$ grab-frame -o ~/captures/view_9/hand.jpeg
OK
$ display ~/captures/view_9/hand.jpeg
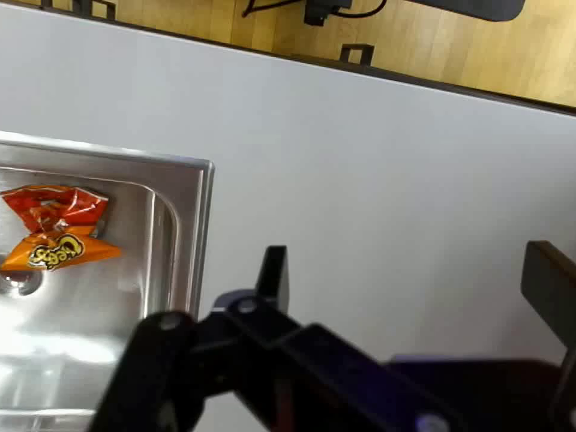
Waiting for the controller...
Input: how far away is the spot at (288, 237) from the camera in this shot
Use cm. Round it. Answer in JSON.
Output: {"result_cm": 50}
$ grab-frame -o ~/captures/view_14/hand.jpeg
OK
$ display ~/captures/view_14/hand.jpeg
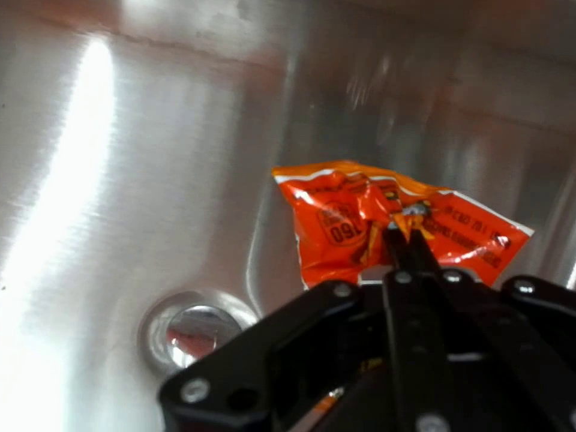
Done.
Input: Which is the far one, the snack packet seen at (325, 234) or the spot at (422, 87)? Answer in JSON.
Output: {"result": "spot at (422, 87)"}
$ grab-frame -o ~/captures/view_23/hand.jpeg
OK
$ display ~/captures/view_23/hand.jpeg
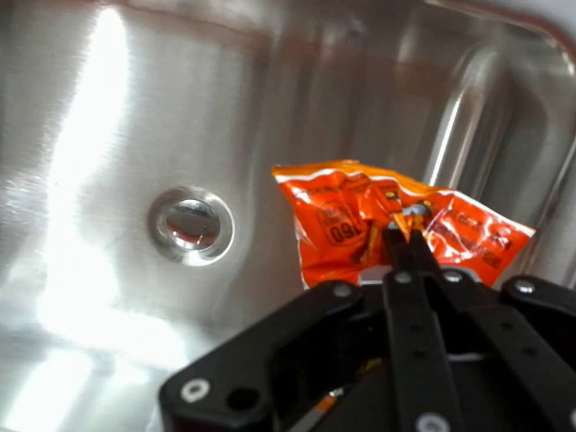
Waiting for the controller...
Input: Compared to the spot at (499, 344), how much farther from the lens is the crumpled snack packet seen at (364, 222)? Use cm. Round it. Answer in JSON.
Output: {"result_cm": 8}
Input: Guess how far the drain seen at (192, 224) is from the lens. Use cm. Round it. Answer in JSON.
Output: {"result_cm": 36}
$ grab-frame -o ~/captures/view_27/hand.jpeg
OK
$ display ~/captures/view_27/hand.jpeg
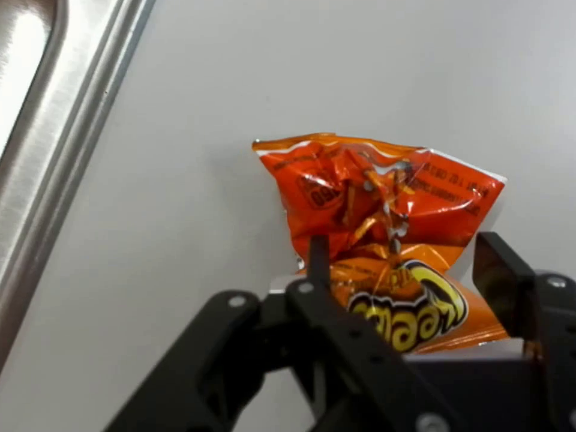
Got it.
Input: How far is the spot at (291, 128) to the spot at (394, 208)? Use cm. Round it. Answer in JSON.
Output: {"result_cm": 7}
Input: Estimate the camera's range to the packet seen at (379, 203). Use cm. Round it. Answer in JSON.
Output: {"result_cm": 19}
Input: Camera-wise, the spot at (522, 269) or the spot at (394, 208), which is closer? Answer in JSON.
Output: {"result": "spot at (522, 269)"}
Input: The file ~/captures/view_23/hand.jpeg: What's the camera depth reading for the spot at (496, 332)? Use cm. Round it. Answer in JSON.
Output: {"result_cm": 9}
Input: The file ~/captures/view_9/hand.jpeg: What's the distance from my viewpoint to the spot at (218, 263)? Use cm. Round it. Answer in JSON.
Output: {"result_cm": 51}
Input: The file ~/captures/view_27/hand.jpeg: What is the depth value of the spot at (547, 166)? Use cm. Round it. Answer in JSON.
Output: {"result_cm": 23}
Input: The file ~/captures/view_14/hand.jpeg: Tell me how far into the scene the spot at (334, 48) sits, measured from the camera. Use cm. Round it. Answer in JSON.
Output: {"result_cm": 20}
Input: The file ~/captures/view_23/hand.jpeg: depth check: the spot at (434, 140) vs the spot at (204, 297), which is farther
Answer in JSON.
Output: {"result": "spot at (204, 297)"}
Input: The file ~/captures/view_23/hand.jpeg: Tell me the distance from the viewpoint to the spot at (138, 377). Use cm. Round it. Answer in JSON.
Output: {"result_cm": 38}
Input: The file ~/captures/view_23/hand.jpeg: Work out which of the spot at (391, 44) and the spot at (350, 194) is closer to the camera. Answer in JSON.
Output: {"result": "spot at (350, 194)"}
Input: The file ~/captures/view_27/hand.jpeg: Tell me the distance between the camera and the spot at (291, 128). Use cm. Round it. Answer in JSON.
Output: {"result_cm": 22}
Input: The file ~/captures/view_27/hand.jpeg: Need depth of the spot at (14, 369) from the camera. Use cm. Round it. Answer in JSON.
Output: {"result_cm": 23}
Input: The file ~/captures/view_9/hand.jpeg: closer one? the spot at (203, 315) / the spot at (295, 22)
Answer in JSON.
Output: {"result": "spot at (203, 315)"}
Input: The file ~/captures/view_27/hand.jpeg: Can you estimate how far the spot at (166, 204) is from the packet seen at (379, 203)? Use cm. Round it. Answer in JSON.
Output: {"result_cm": 10}
